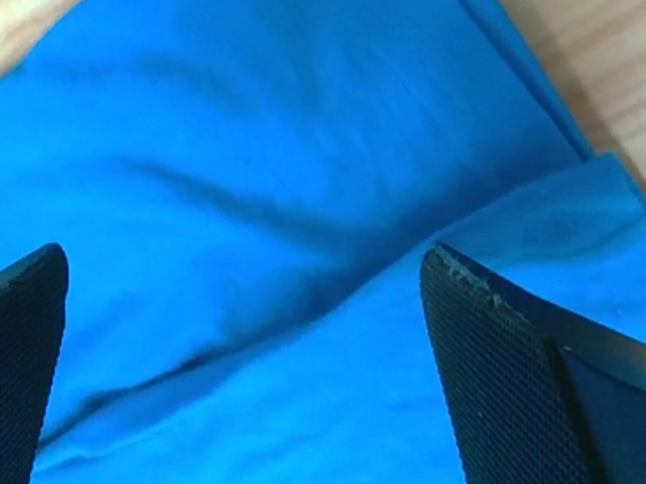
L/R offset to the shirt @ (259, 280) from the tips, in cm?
right by 0.4 centimeters

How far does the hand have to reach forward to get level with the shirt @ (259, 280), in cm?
2.1 centimeters

